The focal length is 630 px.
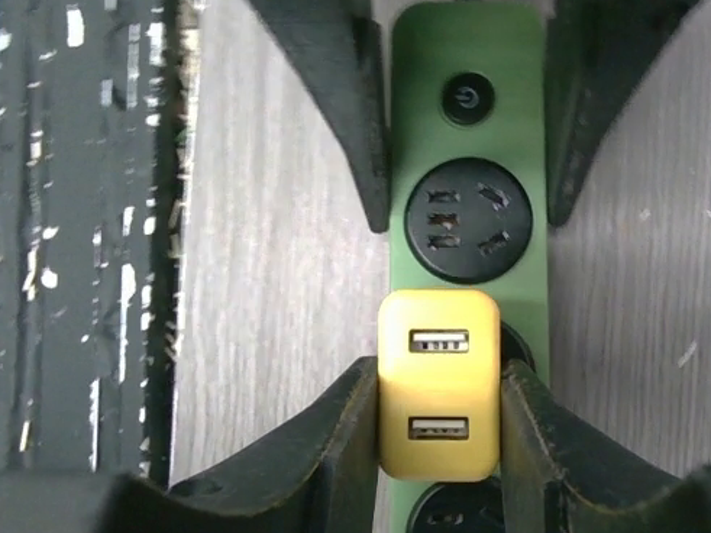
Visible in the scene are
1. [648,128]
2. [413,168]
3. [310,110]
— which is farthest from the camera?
[310,110]

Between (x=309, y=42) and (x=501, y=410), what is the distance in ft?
0.271

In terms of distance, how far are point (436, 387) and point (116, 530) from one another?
0.093m

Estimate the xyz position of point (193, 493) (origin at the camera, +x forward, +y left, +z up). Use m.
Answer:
(0.075, 0.019, -0.026)

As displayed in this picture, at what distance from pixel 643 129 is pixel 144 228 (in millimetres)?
175

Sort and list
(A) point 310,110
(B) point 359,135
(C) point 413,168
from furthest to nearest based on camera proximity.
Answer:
1. (A) point 310,110
2. (C) point 413,168
3. (B) point 359,135

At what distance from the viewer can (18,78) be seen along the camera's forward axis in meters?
0.241

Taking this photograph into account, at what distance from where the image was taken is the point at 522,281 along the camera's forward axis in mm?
173

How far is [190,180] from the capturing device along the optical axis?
0.231 meters

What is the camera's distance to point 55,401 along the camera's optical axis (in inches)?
9.29

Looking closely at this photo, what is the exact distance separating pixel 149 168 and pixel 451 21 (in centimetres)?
11.7

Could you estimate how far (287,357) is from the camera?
8.71 inches

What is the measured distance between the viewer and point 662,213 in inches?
7.77

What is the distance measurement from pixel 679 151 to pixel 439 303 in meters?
0.122

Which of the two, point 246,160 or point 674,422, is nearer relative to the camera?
point 674,422

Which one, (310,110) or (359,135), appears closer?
(359,135)

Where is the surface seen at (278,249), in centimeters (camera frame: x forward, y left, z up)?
(22.3, 2.5, 0.6)

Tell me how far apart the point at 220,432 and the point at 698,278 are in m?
0.172

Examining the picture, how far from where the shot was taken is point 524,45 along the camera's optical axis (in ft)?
0.587

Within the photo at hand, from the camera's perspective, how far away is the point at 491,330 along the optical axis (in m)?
0.128

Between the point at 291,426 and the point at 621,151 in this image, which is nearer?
the point at 291,426

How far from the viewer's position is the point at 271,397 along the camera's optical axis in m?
0.222

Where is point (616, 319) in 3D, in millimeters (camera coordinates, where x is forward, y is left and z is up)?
(199, -87, -18)
